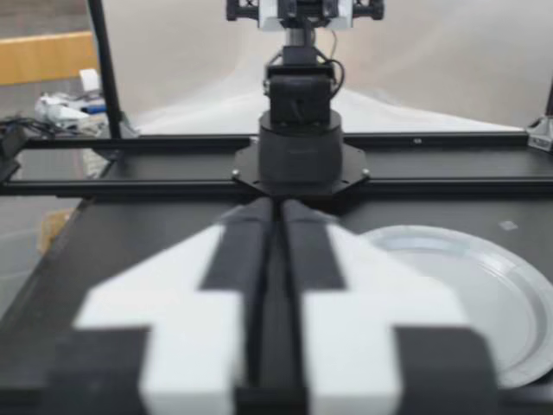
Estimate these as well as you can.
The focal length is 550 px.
In this image, which is closer: pixel x=448, y=150 or the shiny plate located at x=496, y=286?
=> the shiny plate located at x=496, y=286
In this image, which is closer: pixel x=134, y=46 or the black table located at x=130, y=234?
=> the black table located at x=130, y=234
In this image, which is closer: pixel x=218, y=54 or pixel x=518, y=159?
=> pixel x=518, y=159
